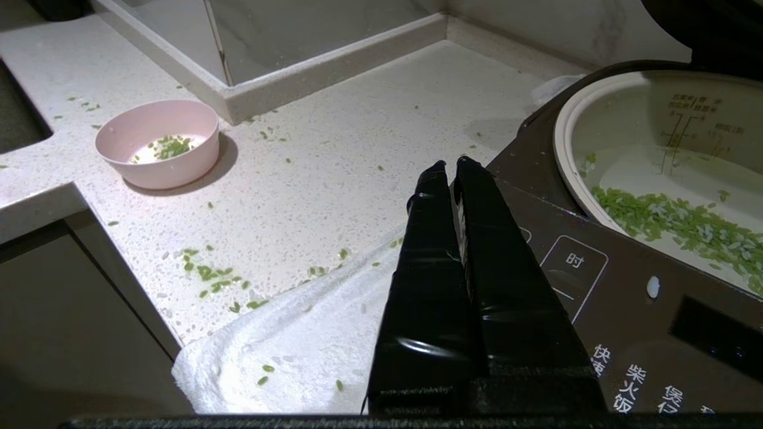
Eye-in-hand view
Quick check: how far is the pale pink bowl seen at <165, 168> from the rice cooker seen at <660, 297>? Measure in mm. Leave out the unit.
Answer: 438
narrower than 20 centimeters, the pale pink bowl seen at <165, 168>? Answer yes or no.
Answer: Yes
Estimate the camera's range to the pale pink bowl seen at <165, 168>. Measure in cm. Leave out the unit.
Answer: 41.6
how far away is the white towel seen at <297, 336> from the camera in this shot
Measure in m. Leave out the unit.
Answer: 0.326
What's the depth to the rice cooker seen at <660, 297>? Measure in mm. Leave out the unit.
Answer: 139
